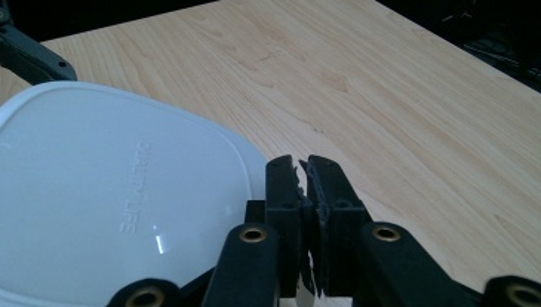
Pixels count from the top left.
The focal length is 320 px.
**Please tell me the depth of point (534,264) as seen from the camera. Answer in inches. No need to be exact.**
It's about 9 inches away.

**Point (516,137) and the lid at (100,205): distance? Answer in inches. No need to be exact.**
Approximately 14 inches.

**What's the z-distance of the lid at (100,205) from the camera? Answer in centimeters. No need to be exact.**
I'd say 10 centimeters.

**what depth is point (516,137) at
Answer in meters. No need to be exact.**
0.30 meters.

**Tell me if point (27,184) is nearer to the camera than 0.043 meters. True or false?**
False.

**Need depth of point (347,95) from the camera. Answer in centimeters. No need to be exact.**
I'd estimate 33 centimeters.

